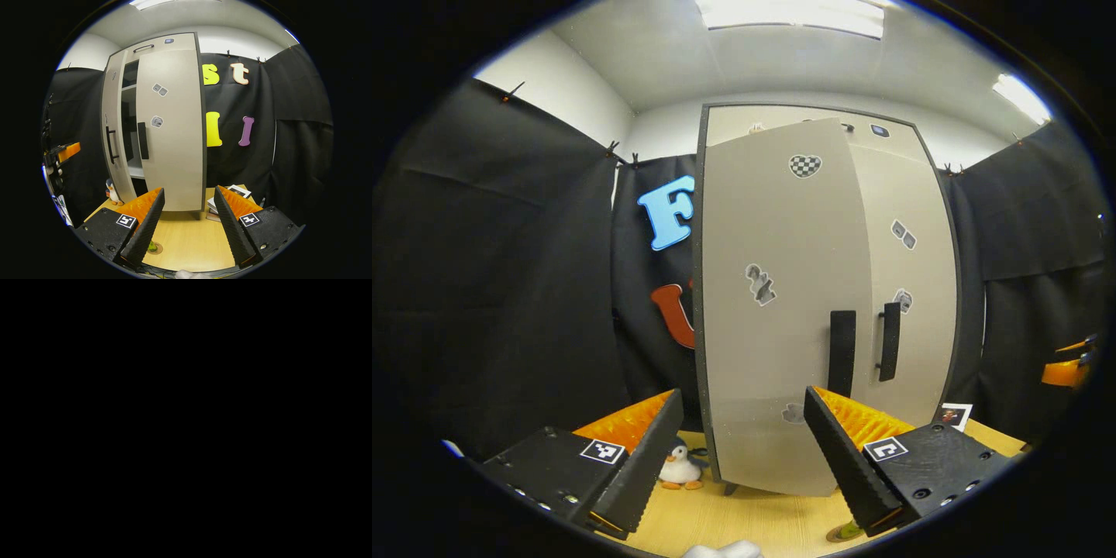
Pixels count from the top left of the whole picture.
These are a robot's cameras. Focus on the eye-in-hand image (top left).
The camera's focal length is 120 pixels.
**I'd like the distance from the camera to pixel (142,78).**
Around 35.6 centimetres.

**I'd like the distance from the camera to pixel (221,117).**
Around 84.6 centimetres.

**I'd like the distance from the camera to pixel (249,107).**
Around 80.5 centimetres.

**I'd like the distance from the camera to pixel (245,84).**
Around 76.1 centimetres.

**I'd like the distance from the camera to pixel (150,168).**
Around 42.1 centimetres.

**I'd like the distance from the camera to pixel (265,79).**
Around 70.3 centimetres.

